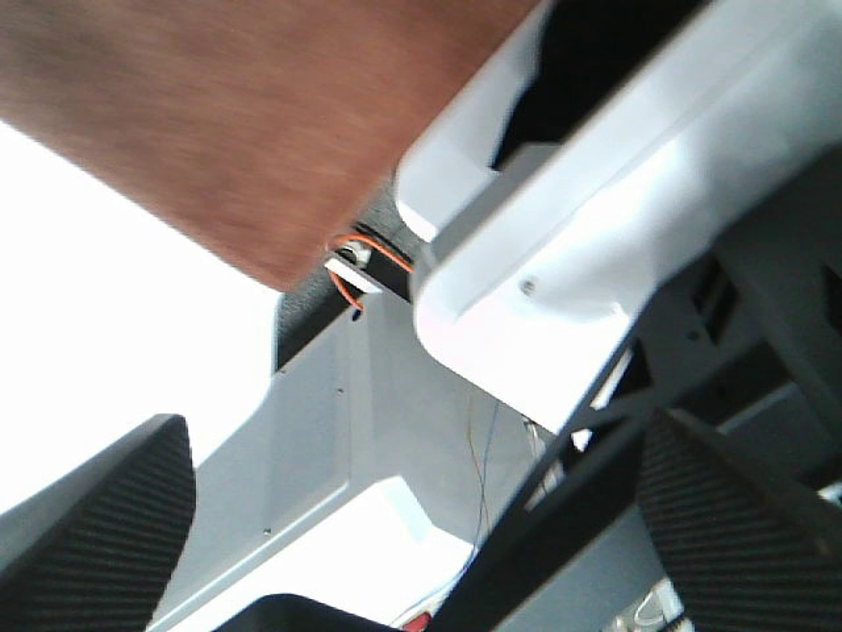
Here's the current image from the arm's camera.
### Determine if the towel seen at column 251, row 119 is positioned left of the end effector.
Yes.

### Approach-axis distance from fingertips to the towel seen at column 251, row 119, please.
About 7.1 centimeters.

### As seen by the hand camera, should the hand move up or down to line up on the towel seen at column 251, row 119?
Up.

